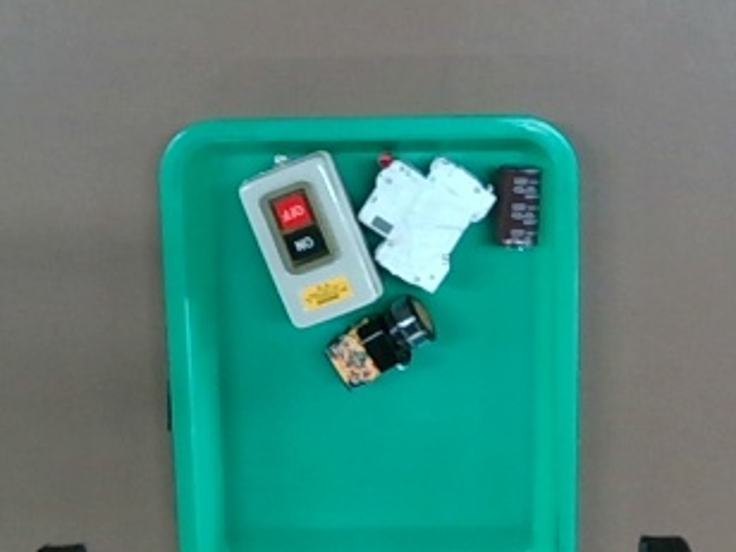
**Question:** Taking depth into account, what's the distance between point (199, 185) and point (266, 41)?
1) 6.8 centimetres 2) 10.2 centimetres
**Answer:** 2

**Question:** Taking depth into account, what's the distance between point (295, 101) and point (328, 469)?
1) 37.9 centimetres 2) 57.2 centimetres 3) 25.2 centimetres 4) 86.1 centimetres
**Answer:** 3

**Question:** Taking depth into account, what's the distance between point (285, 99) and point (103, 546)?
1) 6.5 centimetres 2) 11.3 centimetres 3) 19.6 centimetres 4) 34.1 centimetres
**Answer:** 4

